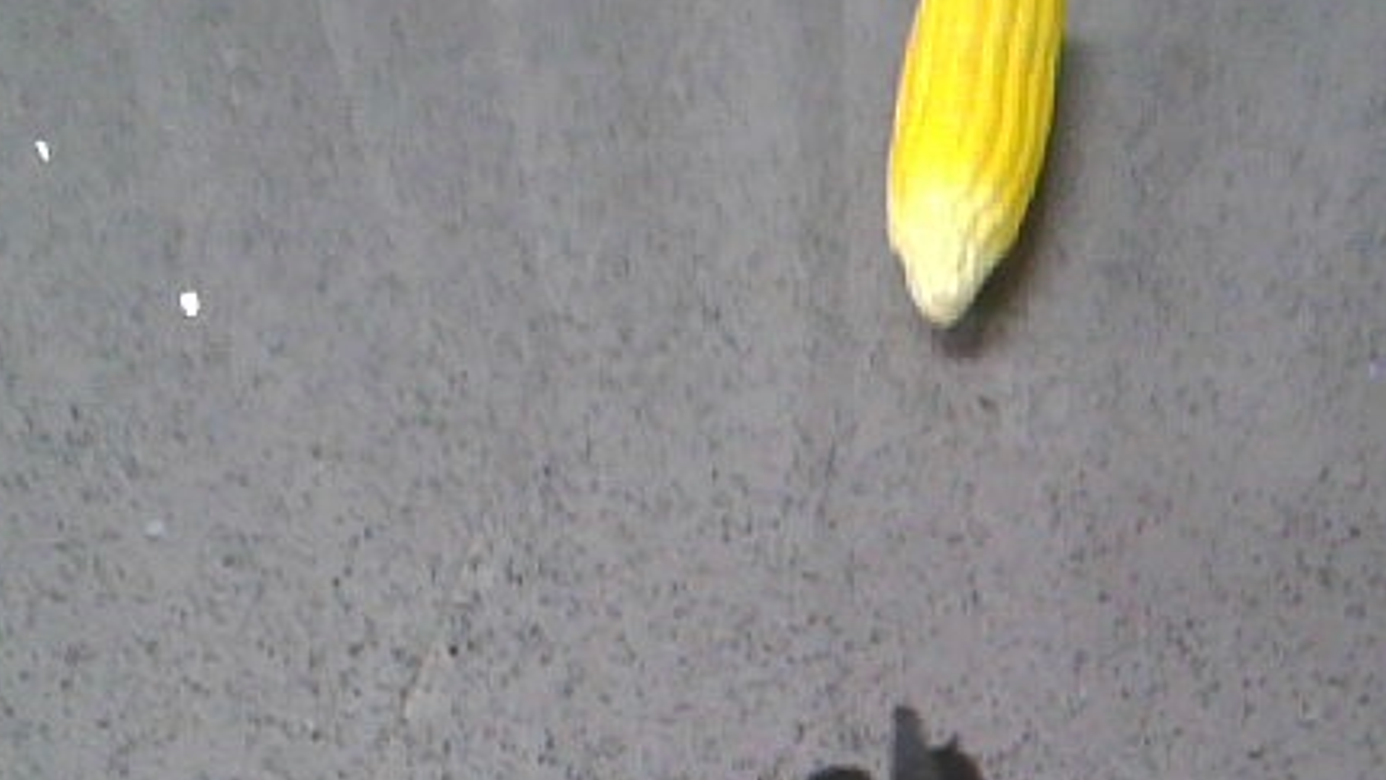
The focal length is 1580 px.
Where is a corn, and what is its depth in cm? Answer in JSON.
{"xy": [991, 17], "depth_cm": 48.4}
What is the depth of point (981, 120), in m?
0.452
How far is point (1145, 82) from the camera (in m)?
0.544
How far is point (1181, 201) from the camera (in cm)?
49.3
